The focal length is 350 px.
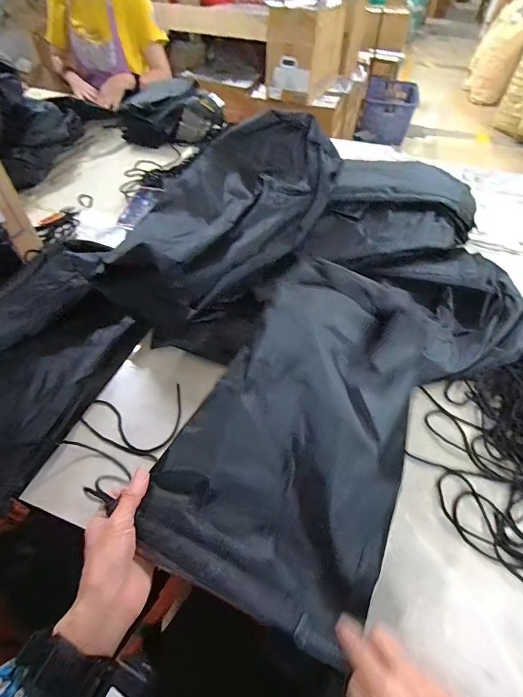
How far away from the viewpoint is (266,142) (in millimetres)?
617

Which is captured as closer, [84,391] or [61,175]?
[84,391]

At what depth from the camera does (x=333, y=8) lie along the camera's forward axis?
5.797 ft

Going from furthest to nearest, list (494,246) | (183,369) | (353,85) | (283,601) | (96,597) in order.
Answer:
(353,85), (494,246), (183,369), (283,601), (96,597)

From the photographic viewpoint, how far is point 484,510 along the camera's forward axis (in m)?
0.42

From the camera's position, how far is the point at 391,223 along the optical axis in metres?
0.59

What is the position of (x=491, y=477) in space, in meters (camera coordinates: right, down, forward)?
(0.290, 0.163, 0.446)

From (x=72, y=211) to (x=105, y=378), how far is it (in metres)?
0.54

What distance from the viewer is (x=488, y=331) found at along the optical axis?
57.7 centimetres

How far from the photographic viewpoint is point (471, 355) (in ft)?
1.82

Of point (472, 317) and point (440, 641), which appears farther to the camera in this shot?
point (472, 317)

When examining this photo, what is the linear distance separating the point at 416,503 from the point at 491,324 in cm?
33.3

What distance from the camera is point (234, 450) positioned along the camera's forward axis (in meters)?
0.37

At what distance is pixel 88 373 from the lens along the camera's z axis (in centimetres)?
52.4

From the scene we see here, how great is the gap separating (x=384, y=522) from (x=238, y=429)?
180mm

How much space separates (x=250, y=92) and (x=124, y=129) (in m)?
1.40

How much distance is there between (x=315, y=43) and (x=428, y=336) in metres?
1.98

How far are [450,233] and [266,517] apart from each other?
0.61 meters

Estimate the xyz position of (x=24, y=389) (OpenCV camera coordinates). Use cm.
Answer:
(-34.2, 6.0, 51.0)

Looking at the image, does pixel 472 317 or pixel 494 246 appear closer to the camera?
pixel 472 317

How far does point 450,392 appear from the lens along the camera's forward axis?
52.9cm

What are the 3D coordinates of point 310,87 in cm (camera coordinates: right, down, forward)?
(27.5, -145.3, 196.6)

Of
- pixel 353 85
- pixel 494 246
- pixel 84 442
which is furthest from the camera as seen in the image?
pixel 353 85
